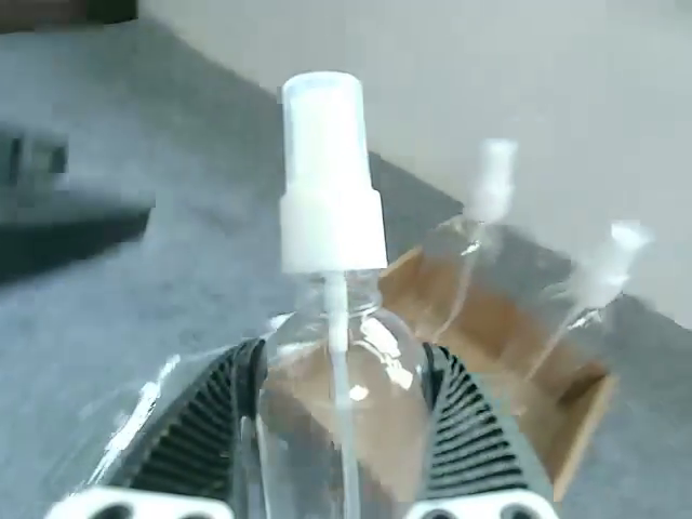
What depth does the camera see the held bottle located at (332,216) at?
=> About 11.0 cm
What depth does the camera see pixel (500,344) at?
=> About 33.5 cm
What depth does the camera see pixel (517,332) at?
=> About 32.5 cm
